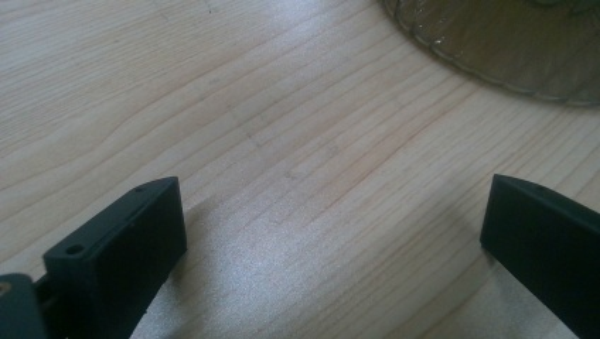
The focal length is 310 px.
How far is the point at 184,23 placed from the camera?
141 millimetres

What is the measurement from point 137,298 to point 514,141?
0.424ft

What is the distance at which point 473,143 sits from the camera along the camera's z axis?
113 mm

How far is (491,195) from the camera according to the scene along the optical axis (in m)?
0.08

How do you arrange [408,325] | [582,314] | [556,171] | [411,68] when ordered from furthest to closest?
1. [411,68]
2. [556,171]
3. [408,325]
4. [582,314]

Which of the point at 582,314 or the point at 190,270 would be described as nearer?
the point at 582,314

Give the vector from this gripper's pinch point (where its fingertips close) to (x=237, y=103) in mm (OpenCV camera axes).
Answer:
(-34, -33, 7)

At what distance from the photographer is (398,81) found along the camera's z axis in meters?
0.12

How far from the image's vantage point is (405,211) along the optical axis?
101 mm

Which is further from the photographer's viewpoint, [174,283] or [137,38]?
[137,38]

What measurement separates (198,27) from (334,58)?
6.4 centimetres

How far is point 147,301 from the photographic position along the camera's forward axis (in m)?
0.07

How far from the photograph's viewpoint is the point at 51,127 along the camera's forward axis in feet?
0.38

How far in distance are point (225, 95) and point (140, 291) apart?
0.08 m

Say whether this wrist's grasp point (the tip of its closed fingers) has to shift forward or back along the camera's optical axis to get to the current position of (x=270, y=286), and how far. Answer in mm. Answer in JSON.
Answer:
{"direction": "back", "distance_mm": 22}

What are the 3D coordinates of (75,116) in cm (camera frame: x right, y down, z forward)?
(-8.7, -2.1, 11.9)

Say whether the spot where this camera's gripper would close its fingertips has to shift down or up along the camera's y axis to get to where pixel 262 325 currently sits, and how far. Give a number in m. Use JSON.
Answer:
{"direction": "down", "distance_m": 0.037}

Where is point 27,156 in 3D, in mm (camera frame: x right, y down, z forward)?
(-99, -5, 111)

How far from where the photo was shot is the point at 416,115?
0.387 ft

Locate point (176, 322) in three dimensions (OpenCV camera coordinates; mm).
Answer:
(-36, 44, 87)

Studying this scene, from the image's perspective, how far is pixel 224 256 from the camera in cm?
9.5

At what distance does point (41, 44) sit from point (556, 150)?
0.22 meters

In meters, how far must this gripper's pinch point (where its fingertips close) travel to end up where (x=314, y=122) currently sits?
0.03

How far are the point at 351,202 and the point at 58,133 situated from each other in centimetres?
11.2

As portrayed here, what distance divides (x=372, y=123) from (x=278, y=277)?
65mm

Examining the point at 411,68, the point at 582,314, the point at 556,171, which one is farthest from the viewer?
the point at 411,68

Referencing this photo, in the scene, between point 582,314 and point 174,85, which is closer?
point 582,314
